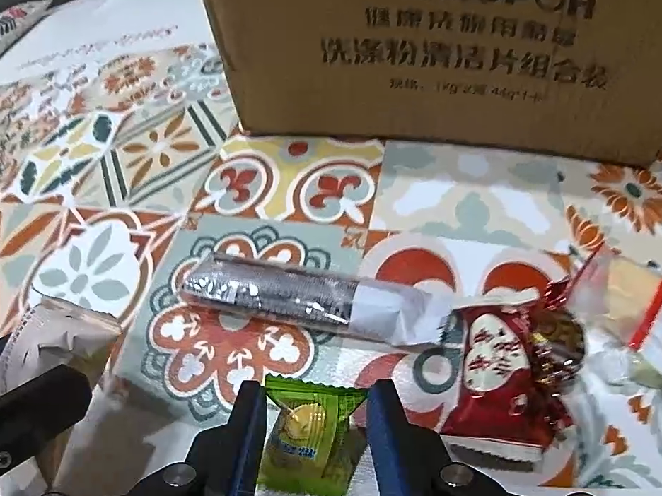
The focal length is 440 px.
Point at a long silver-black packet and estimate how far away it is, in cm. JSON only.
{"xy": [303, 302], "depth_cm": 15.6}
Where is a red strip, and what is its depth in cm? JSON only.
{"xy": [651, 316], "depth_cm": 13.0}
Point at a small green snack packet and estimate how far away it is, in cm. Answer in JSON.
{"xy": [310, 436], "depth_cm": 12.9}
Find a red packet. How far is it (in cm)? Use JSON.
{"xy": [498, 376], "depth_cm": 12.7}
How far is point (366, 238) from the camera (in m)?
0.188
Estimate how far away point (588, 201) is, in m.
0.182
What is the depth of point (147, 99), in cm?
28.9
